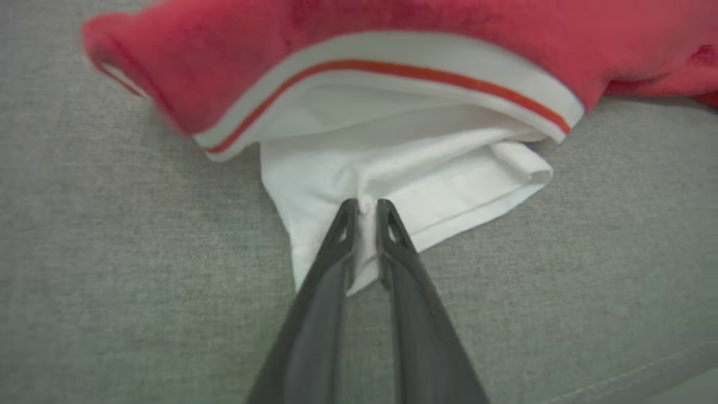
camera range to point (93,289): 0.08 metres
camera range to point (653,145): 0.15 metres
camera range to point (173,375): 0.08 metres
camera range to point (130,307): 0.08 metres
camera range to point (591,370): 0.10 metres
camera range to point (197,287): 0.08 metres
